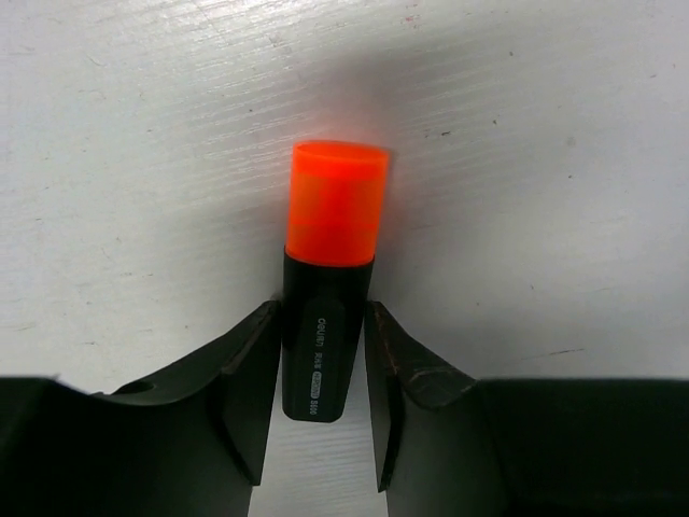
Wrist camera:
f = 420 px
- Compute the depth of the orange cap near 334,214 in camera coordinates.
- Approximately 116mm.
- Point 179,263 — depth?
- Approximately 141mm.
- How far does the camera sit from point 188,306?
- Approximately 149mm.
